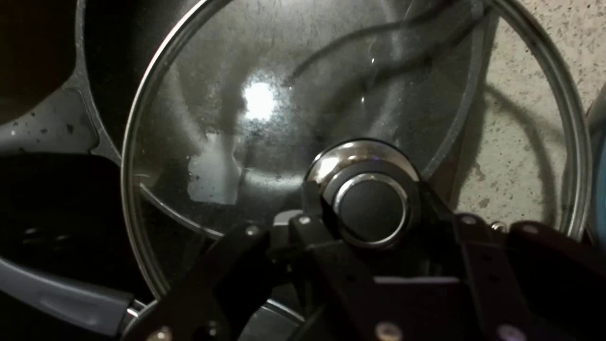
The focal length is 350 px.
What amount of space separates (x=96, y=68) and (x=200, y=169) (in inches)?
4.28

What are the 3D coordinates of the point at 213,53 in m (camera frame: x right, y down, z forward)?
(-0.076, -0.099, 0.291)

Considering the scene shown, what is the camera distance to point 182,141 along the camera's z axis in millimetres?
293

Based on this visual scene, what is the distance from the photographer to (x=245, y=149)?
297 millimetres

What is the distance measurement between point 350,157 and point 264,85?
0.524ft

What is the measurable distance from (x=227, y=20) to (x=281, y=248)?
0.23 m

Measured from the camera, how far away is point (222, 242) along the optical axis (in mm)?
111

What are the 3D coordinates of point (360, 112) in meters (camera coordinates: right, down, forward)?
(0.046, -0.049, 0.287)

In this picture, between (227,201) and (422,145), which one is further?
(227,201)

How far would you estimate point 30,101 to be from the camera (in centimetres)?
35.2

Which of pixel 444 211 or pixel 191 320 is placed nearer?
pixel 191 320

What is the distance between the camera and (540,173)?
32.9 cm

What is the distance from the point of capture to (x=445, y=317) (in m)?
0.08

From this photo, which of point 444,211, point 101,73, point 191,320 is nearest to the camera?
point 191,320

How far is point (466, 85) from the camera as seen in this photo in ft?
0.80

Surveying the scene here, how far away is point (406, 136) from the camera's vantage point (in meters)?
0.27

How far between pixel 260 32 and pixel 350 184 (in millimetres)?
192

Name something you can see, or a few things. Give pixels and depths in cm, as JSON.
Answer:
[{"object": "knob", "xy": [369, 208], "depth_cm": 14.9}]
